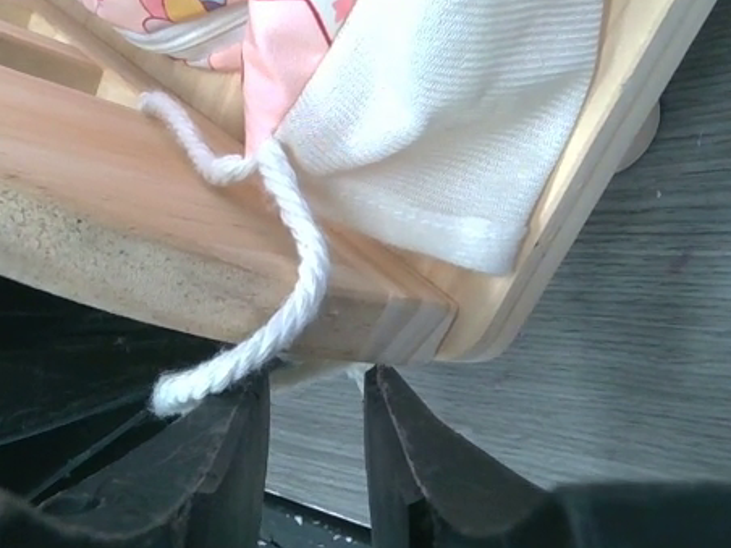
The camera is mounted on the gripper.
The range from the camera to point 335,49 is 11.7 centimeters.
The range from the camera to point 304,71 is 12.3 centimeters.
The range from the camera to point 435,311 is 14.6 centimeters.
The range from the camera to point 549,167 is 13.7 centimeters.
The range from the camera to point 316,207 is 14.3 centimeters.
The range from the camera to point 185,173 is 14.5 centimeters.
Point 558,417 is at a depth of 24.1 centimeters.
